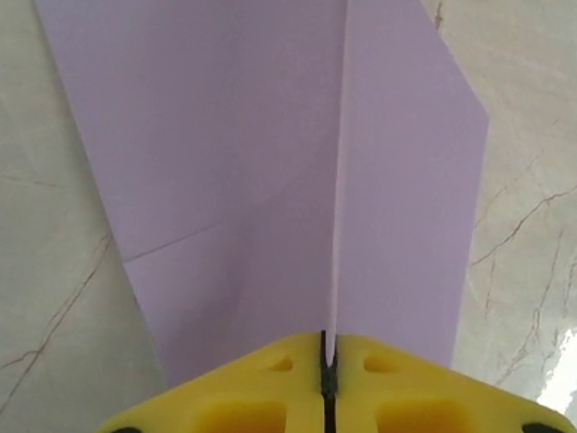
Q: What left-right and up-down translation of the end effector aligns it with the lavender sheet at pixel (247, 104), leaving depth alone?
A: Left by 20 mm / up by 20 mm.
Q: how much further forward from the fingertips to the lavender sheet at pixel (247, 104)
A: Roughly 64 mm.
